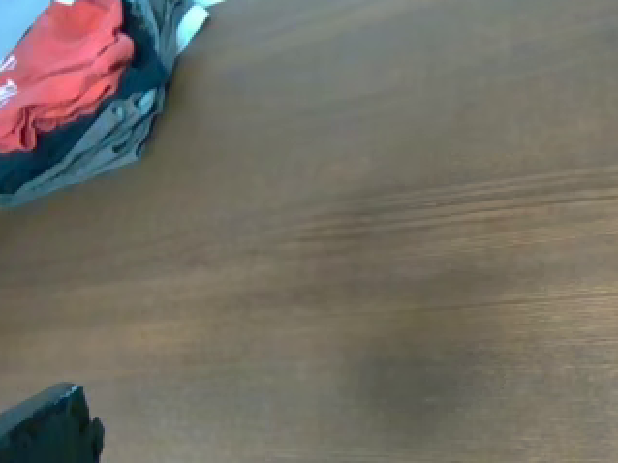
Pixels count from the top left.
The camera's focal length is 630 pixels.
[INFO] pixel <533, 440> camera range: 14 in.
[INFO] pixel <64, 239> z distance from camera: 30 in.
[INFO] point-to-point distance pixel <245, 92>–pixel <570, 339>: 18 in.
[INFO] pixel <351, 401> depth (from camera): 18 in.
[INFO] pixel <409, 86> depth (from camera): 23 in.
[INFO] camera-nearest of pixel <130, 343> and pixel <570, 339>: Pixel <570, 339>.
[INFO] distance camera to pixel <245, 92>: 28 in.
